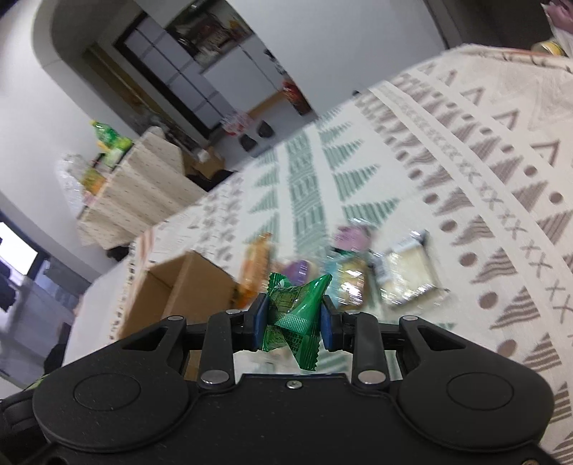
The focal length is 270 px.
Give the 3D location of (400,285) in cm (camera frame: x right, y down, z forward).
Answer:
(9.3, 4.4, 21.8)

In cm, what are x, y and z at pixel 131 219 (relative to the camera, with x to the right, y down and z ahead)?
(-61.1, -6.0, 87.7)

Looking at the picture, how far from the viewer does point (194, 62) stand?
2515 mm

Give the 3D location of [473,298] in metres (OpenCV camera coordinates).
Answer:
(0.152, 0.054, 0.185)

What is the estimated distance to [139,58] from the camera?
2.339m

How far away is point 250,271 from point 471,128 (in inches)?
14.36

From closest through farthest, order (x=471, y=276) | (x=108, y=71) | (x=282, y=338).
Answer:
1. (x=282, y=338)
2. (x=471, y=276)
3. (x=108, y=71)

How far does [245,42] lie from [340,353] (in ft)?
8.852

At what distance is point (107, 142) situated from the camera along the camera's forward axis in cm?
91.1

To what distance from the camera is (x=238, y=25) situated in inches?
87.16

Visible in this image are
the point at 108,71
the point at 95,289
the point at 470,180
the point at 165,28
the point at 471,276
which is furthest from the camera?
the point at 108,71

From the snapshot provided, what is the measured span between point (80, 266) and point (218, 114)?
2461mm

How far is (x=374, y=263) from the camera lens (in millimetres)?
247

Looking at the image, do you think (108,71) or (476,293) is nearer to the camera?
(476,293)

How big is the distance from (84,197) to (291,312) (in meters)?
1.432

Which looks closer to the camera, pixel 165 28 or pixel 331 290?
pixel 331 290

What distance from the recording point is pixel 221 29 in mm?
2217

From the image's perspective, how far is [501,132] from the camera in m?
0.245

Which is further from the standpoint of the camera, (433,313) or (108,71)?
(108,71)

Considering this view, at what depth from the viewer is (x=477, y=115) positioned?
28.4cm

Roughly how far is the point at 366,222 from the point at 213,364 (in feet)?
0.925

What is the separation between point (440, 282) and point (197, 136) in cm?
357.3

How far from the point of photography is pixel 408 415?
0.136 ft
